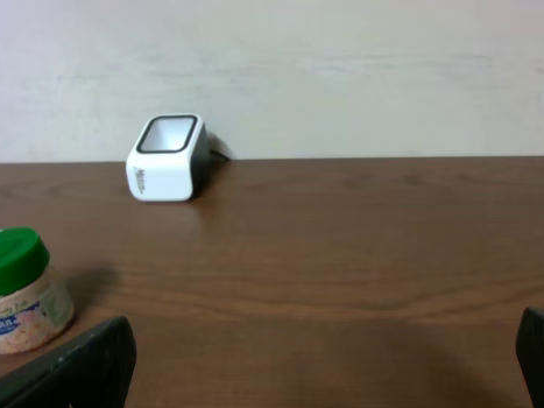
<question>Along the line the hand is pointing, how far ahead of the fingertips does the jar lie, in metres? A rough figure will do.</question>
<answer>0.15</answer>
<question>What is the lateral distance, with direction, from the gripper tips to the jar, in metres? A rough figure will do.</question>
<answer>left by 0.23</answer>
